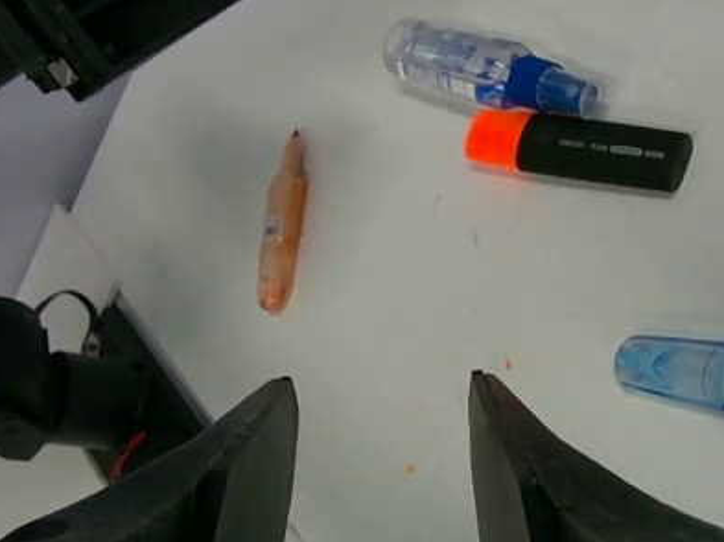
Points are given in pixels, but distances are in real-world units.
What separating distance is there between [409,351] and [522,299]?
6.7cm

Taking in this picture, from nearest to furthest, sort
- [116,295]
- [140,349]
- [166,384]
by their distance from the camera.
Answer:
1. [166,384]
2. [140,349]
3. [116,295]

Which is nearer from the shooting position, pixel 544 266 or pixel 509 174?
pixel 544 266

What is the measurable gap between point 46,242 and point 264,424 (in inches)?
26.96

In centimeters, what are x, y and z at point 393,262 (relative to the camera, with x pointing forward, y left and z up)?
(38.4, -1.7, 0.4)

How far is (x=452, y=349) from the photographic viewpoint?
1.120 feet

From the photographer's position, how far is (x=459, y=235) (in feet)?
1.169

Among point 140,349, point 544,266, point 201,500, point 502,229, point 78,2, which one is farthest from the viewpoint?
point 140,349

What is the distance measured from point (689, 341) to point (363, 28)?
0.948 ft

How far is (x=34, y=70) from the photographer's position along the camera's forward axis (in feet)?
0.873

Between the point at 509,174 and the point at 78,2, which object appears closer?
the point at 78,2

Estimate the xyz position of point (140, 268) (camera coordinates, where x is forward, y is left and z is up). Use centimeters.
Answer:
(58.4, 17.3, 0.2)

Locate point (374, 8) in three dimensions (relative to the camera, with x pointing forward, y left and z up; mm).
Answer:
(451, -8, 160)

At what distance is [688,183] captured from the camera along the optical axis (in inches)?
10.97

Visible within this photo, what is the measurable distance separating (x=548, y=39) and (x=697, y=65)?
80 millimetres

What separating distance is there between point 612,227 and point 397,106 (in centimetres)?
16.1

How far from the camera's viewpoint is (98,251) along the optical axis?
2.123 ft

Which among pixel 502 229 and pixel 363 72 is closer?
pixel 502 229

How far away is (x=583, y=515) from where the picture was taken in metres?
0.075

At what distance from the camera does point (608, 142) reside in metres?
0.292

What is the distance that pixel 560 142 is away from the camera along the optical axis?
30.8 centimetres

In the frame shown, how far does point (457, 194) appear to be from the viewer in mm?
364

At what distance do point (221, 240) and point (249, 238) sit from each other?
3.3 centimetres
